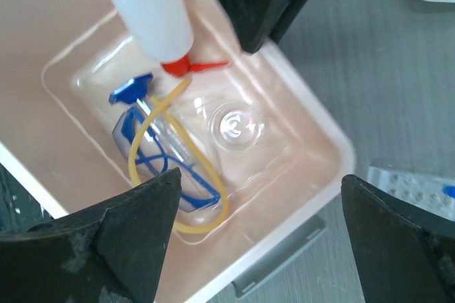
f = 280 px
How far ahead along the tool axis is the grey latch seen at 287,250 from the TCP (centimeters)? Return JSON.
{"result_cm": 5.1}
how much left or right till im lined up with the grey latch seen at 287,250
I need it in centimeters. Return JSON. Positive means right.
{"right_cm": 3.2}
